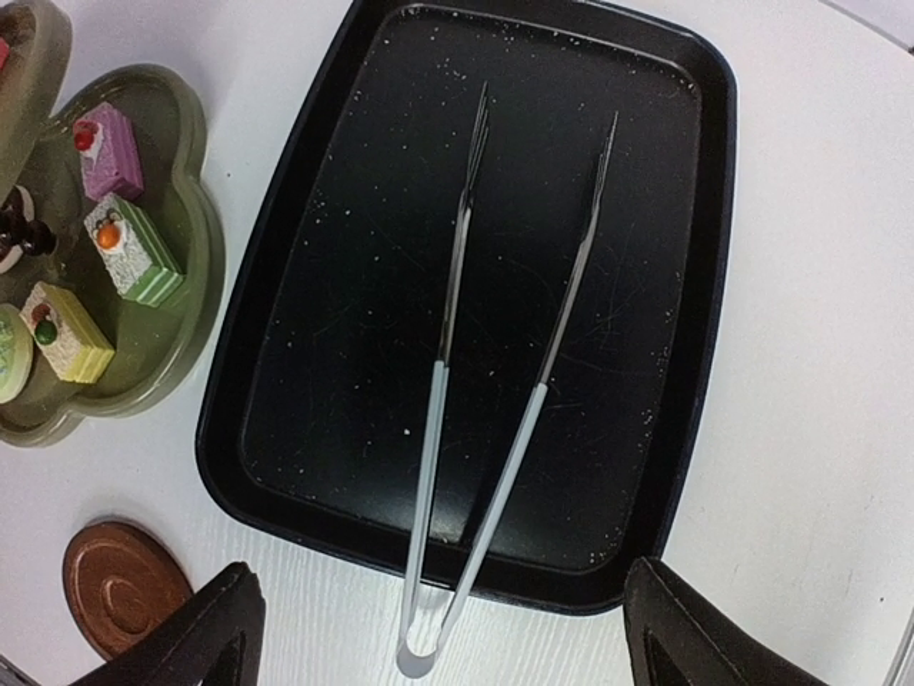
A crop window starts centred on the image; to move it farther from the black tray @ (309, 439), should it slide right or left?
(A) right
(B) left
Answer: (A) right
To move the brown coaster @ (124, 585) farther from the middle of the picture, which way would it have to go, left or right?
(A) right
(B) left
Answer: (B) left
For someone facing the lens head-on, which arm, right or left, would have to reach across their body to touch the brown coaster @ (124, 585)?
(A) left
(B) right
Answer: (A) left
